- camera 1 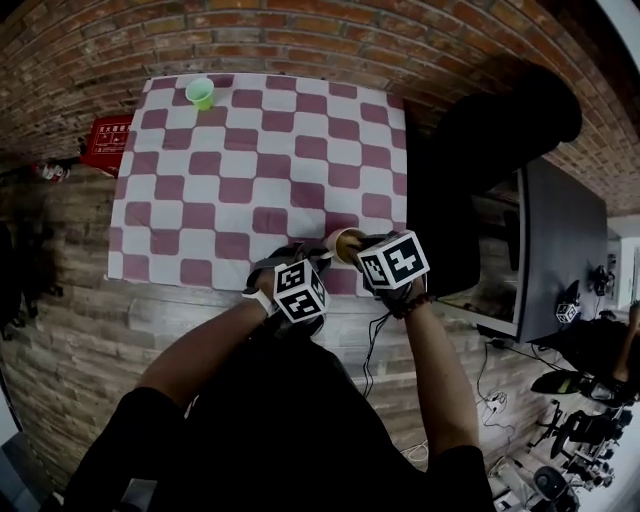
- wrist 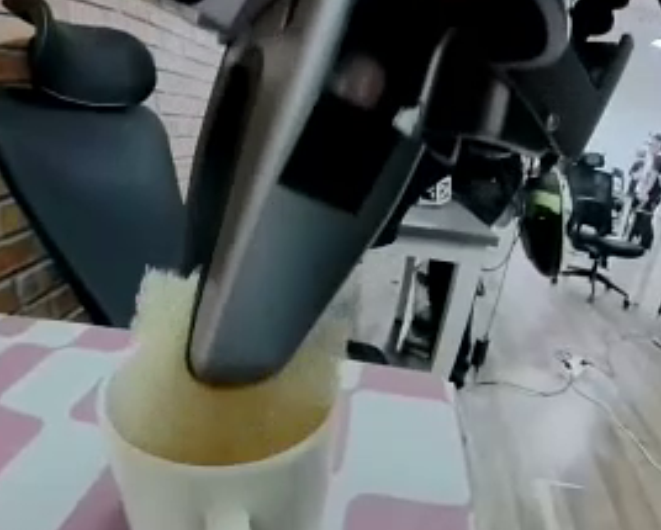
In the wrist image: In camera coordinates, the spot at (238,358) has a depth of 88 millimeters.
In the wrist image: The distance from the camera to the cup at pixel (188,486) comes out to 88 millimeters.
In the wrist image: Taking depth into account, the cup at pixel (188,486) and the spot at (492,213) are 1414 millimeters apart.
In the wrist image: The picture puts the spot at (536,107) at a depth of 113 millimeters.
